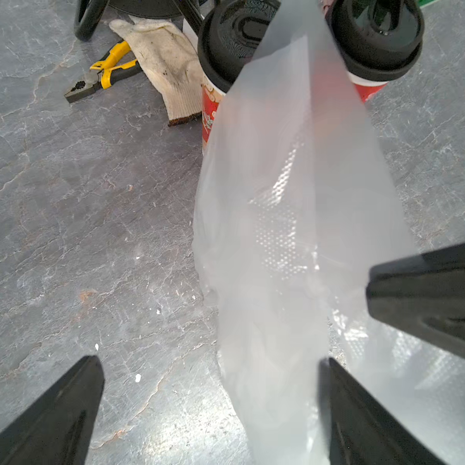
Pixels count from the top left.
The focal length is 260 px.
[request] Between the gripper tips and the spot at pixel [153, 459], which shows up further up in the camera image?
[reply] the gripper tips
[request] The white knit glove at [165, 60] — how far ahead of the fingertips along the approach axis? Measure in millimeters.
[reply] 378 mm
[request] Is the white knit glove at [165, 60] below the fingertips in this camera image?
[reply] no
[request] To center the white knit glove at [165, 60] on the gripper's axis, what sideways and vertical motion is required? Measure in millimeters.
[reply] 58 mm left; 119 mm up
